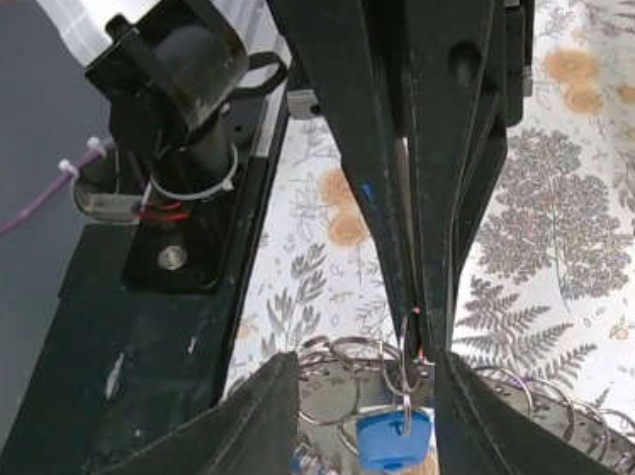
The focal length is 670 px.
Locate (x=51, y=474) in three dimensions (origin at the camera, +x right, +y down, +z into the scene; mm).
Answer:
(-155, 138, 392)

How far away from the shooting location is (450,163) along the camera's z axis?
163 millimetres

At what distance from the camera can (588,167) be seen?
479 millimetres

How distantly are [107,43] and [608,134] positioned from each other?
13.99 inches

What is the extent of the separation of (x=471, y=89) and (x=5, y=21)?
654 millimetres

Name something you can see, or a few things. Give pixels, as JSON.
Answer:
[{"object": "blue key", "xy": [393, 440]}, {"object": "keyring", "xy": [591, 435]}]

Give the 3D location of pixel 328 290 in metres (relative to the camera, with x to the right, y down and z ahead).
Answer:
(0.008, 0.036, 0.444)

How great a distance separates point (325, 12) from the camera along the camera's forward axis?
15.0cm

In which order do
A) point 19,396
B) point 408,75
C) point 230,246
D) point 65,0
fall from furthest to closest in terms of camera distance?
point 230,246 > point 19,396 > point 65,0 > point 408,75

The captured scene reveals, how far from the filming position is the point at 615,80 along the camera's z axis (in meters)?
0.53

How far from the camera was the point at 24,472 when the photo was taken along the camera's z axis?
15.56 inches

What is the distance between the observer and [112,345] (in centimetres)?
44.1

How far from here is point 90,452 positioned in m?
0.40

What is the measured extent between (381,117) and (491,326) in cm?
28.0

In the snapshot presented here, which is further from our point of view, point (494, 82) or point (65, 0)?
point (65, 0)

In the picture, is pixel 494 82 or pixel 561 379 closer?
pixel 494 82

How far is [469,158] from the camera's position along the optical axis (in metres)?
0.19

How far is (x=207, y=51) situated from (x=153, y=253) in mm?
147
